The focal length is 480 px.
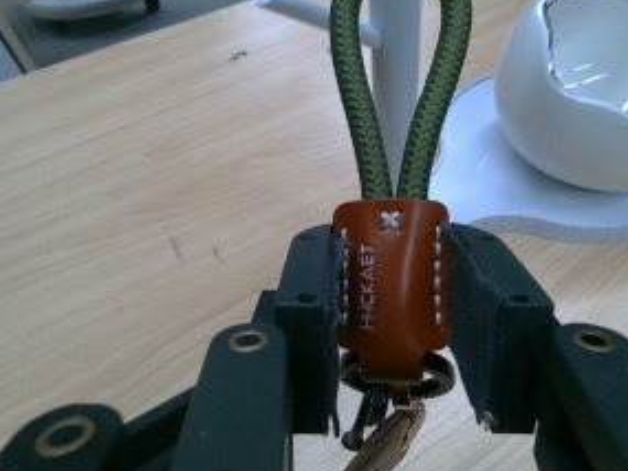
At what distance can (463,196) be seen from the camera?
295 mm

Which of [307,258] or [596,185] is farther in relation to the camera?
[596,185]

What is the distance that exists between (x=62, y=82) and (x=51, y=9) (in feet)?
4.943

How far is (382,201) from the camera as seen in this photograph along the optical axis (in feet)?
0.313

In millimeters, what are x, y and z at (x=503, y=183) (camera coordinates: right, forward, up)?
(121, 298, 33)

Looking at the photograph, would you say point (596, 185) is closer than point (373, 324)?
No

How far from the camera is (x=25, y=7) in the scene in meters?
1.698

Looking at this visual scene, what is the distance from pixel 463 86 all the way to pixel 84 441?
36.7 cm

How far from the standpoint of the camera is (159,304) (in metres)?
0.281

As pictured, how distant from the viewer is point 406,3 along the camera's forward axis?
176 millimetres

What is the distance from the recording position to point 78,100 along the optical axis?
16.86 inches

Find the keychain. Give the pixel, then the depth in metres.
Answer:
(388, 274), 0.092 metres

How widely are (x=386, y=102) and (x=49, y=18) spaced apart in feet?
6.308

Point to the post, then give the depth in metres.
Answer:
[399,73], 0.194 metres

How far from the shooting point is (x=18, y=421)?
0.244m

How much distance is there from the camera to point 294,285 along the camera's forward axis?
0.082m

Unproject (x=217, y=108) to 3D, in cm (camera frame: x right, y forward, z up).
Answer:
(-7.9, 40.0, 10.4)

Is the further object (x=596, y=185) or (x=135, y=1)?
(x=135, y=1)

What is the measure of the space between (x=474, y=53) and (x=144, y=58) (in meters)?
0.306
